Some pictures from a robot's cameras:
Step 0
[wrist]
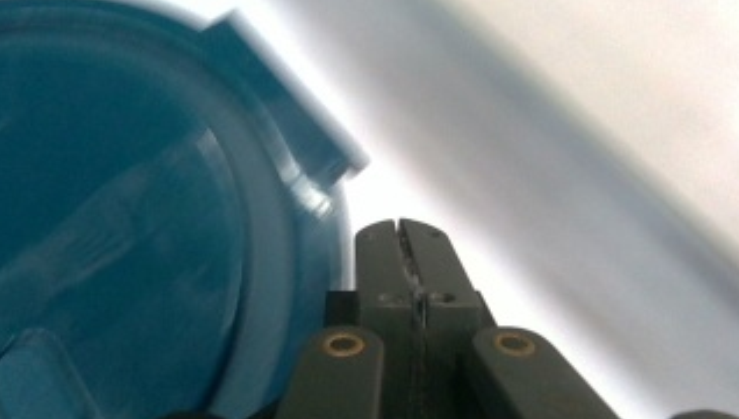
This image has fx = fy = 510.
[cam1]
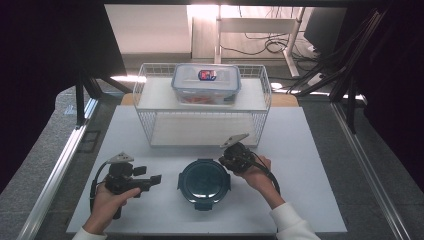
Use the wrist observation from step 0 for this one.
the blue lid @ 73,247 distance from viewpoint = 93 mm
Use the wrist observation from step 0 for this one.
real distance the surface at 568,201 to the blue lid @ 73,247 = 157 mm
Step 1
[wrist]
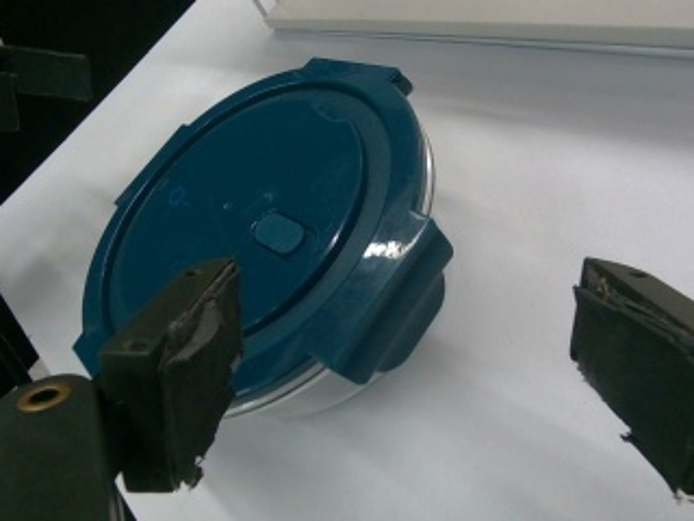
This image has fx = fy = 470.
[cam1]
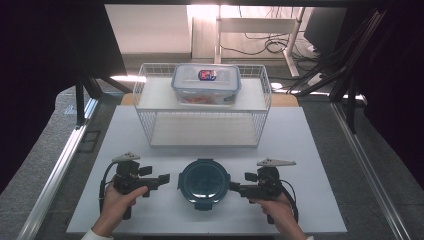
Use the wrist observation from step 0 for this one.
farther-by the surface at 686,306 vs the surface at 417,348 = 91 mm
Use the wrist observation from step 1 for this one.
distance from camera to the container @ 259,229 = 160 mm
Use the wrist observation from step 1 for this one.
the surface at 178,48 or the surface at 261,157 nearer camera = The surface at 261,157
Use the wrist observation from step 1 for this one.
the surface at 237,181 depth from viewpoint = 181 mm
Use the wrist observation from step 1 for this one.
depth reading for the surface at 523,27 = 235 mm
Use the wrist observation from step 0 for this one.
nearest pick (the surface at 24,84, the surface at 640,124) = The surface at 24,84
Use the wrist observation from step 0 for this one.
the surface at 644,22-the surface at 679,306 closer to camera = The surface at 679,306
